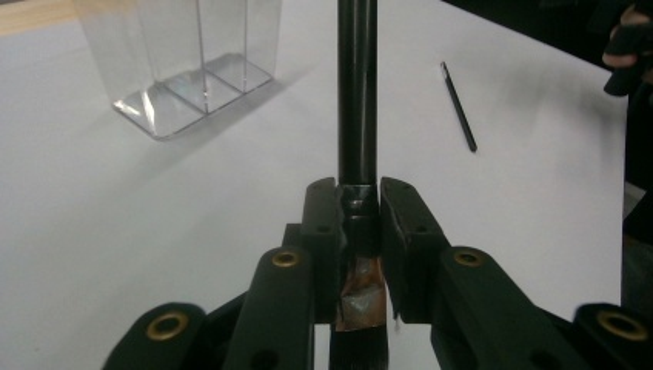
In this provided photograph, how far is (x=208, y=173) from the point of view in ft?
0.740

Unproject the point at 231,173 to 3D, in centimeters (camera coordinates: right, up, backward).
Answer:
(-6.6, 0.8, -23.0)

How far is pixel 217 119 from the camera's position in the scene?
261 millimetres

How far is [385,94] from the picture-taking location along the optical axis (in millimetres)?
331

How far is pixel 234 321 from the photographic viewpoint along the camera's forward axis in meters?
0.066

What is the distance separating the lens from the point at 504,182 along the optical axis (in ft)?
0.918

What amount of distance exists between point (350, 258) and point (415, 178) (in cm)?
18.7

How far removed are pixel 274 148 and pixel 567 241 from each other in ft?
0.758

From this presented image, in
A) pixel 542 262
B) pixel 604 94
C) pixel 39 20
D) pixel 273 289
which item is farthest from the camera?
pixel 604 94

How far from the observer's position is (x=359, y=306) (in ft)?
0.280

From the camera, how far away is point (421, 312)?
0.078m

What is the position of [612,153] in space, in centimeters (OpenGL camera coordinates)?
(29.3, 3.3, -34.1)

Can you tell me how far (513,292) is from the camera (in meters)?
0.061

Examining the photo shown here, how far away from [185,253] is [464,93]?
320 millimetres

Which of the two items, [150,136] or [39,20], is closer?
[150,136]

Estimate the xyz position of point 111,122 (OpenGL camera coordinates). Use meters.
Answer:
(-0.154, 0.045, -0.238)

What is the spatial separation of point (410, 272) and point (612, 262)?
25.7 centimetres

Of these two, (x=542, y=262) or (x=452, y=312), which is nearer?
(x=452, y=312)

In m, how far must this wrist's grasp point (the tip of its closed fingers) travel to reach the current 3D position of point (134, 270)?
0.132

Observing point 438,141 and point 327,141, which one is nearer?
point 327,141

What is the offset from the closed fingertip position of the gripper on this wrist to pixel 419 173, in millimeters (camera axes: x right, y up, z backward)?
(64, 17, -153)

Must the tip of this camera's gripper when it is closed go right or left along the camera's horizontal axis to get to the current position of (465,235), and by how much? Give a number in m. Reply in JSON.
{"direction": "right", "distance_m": 0.088}

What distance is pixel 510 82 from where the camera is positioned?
401 millimetres

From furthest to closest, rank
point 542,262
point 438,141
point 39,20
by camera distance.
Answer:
point 39,20
point 438,141
point 542,262

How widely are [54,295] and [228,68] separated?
176mm

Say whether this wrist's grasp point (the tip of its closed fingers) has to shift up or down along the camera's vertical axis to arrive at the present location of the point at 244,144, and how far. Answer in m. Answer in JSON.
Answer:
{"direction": "up", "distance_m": 0.038}

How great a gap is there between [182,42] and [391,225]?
186 mm
